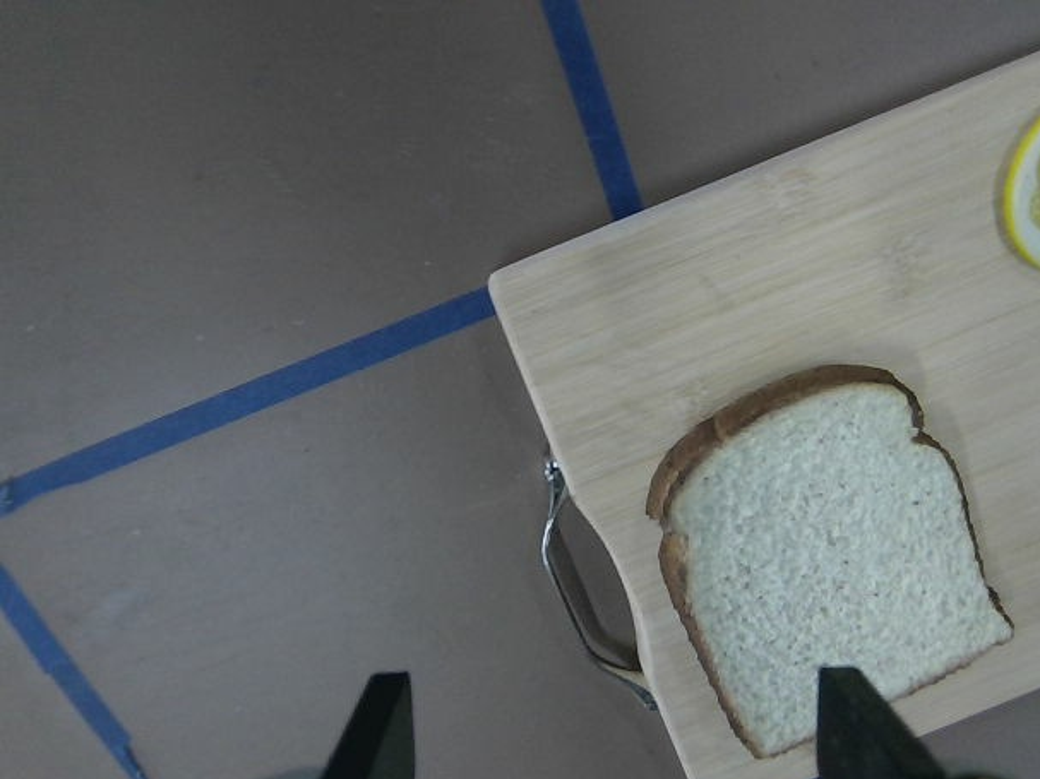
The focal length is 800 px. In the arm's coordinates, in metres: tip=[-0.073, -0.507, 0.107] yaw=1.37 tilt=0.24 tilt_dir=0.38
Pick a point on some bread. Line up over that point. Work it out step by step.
Bread: at (809, 505)
Going straight down, the gripper lands at: (540, 476)
Offset right in the image ≈ 0.088 m
Offset up in the image ≈ -0.010 m
Image right, in the arm's axes = (cos(yaw), sin(yaw)) = (cos(1.37), sin(1.37)) = (0.199, 0.980)
Image up, in the arm's axes = (-sin(yaw), cos(yaw)) = (-0.980, 0.199)
Move = offset right × image right + offset up × image up = 0.088 × (0.199, 0.980) + (-0.010) × (-0.980, 0.199) = (0.027, 0.084) m
Target = tip + move = (-0.073, -0.507) + (0.027, 0.084) = (-0.046, -0.423) m
Distance to move = √(0.027² + 0.084²) = 0.088 m
Lined up to begin with (within 0.02 m)? 0.088 ≥ 0.02, so no
